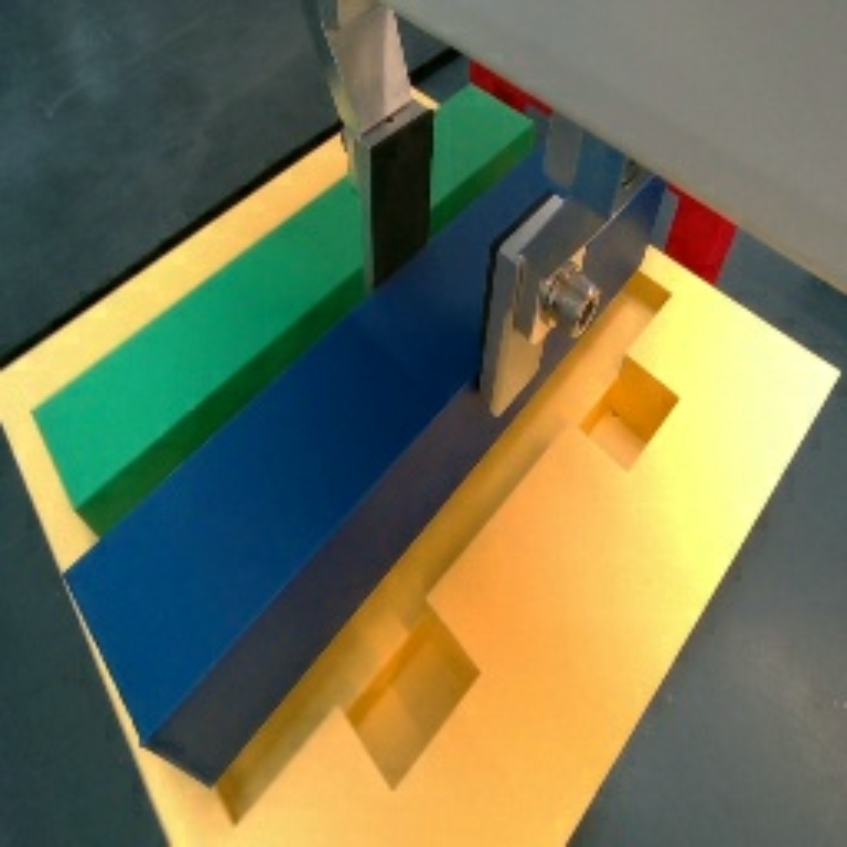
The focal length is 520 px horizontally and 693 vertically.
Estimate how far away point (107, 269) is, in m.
0.298
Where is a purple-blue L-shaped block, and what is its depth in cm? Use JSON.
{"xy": [223, 590], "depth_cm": 10.5}
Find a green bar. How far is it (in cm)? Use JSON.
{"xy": [114, 435], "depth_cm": 15.5}
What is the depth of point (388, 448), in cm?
12.1
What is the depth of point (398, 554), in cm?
14.4
